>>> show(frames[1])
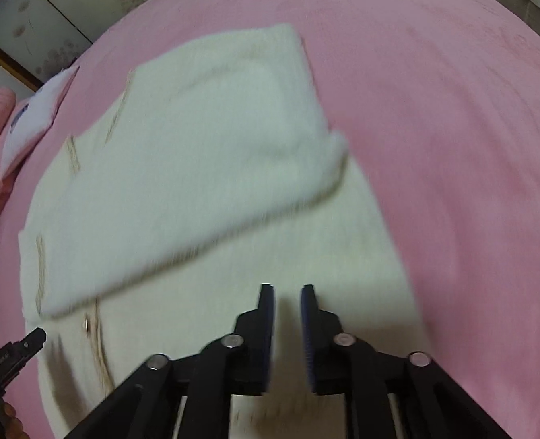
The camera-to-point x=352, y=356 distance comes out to 64 millimetres.
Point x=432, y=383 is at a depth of 46 millimetres.
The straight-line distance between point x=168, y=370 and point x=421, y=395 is 72 millimetres.
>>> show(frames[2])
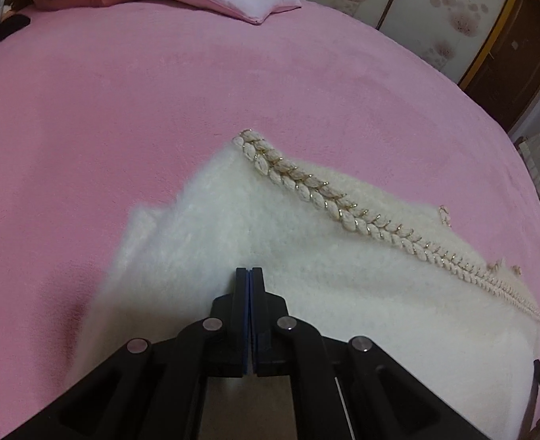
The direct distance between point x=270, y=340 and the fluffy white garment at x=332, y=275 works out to 70 millimetres.
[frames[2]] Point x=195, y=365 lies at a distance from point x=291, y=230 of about 96 millimetres.
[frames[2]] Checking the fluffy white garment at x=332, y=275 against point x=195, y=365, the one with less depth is point x=195, y=365.
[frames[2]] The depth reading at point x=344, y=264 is 140 millimetres.
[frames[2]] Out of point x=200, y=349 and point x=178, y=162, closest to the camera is point x=200, y=349.
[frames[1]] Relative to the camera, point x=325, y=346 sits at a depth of 72 millimetres.
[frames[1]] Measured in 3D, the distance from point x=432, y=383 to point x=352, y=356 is 27 millimetres.
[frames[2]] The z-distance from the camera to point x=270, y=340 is 79 millimetres.
